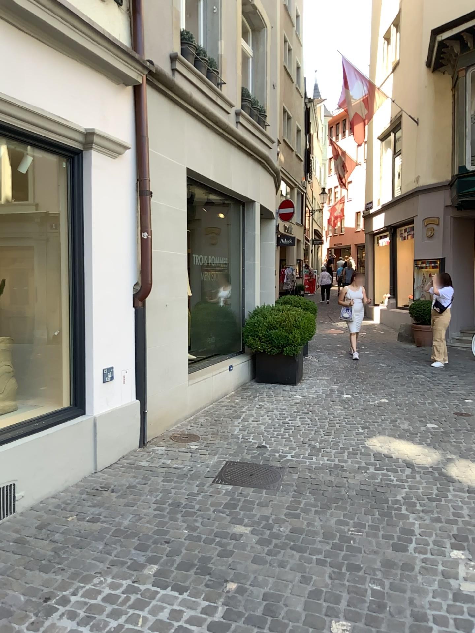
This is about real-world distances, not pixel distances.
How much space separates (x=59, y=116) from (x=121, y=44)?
0.97m

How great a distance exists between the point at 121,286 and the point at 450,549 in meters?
3.12

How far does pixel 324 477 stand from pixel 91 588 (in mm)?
2054

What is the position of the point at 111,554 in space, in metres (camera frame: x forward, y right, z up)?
(2.93, -0.71, -1.33)

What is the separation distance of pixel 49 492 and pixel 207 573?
1465 mm

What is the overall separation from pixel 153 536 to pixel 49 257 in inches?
102

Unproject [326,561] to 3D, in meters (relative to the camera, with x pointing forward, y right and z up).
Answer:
(2.92, 0.49, -1.37)

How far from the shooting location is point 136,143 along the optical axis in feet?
15.1

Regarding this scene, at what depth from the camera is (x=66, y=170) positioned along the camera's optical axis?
4105 millimetres

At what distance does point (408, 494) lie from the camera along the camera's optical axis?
3.83 m

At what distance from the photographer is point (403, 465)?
4406mm

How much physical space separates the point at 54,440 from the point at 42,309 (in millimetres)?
1357

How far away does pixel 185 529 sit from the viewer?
3230 millimetres

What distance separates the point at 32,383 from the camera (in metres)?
4.67

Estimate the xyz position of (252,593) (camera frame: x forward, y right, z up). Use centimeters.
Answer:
(261, 7, -138)

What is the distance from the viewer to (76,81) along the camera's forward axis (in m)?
3.83

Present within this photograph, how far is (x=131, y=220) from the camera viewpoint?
15.2ft

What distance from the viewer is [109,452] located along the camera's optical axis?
4.32m
